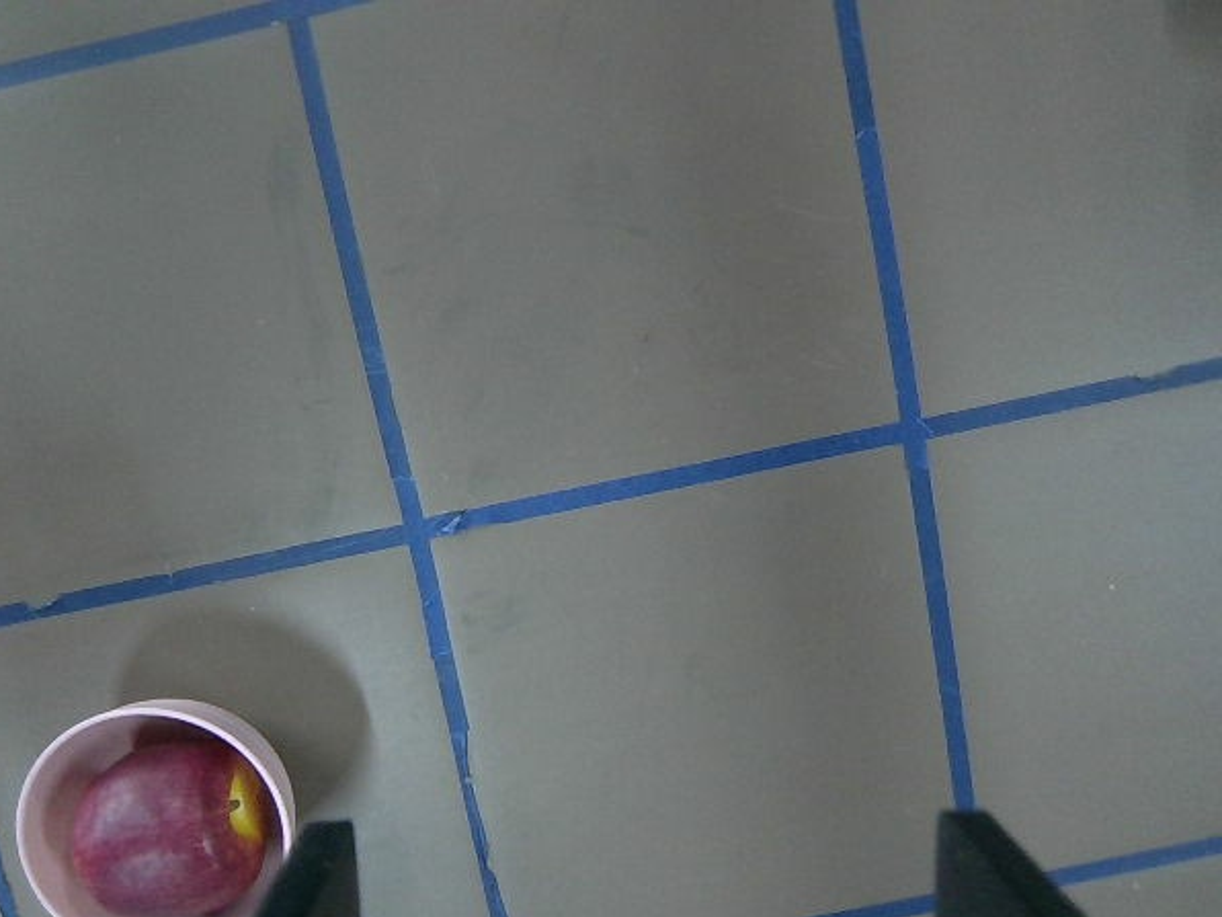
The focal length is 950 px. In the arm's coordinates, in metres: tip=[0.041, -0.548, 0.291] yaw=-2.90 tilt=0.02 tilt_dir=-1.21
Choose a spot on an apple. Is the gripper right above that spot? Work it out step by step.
Apple: at (171, 821)
Spot straight below the gripper: (602, 565)
Offset right in the image ≈ -0.191 m
Offset up in the image ≈ -0.101 m
Image right, in the arm's axes = (cos(yaw), sin(yaw)) = (cos(-2.90), sin(-2.90)) = (-0.971, -0.239)
Image up, in the arm's axes = (-sin(yaw), cos(yaw)) = (0.239, -0.971)
Move = offset right × image right + offset up × image up = -0.191 × (-0.971, -0.239) + (-0.101) × (0.239, -0.971) = (0.161, 0.144) m
Target = tip + move = (0.041, -0.548) + (0.161, 0.144) = (0.202, -0.404) m
Distance to move = √(0.161² + 0.144²) = 0.216 m
Lined up (within 0.02 m)? 0.216 ≥ 0.02, so no
